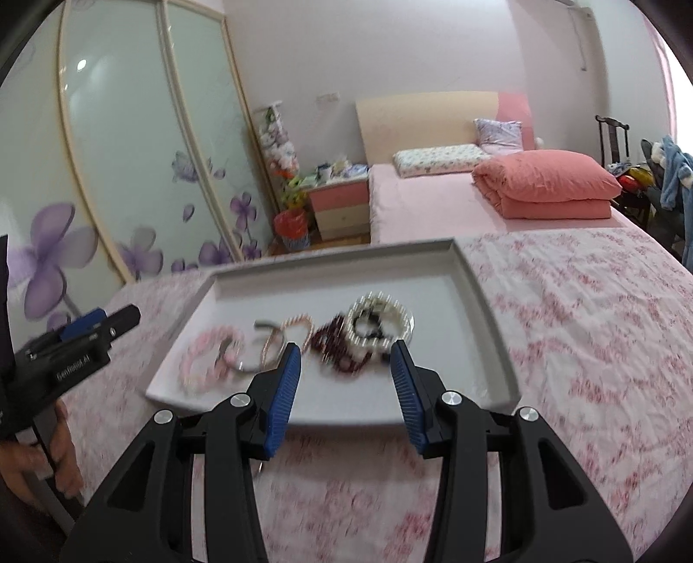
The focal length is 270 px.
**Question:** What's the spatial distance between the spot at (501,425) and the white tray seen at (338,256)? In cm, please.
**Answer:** 27.0 centimetres or so.

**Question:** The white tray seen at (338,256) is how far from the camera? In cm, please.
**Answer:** I'd estimate 31.8 centimetres.

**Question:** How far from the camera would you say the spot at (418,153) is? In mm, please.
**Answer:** Somewhere near 1705 millimetres.

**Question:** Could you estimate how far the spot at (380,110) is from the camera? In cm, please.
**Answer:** Close to 173.3 centimetres.

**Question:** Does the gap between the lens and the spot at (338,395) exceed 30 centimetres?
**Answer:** no

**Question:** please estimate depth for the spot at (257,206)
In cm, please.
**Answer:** About 197.5 centimetres from the camera.

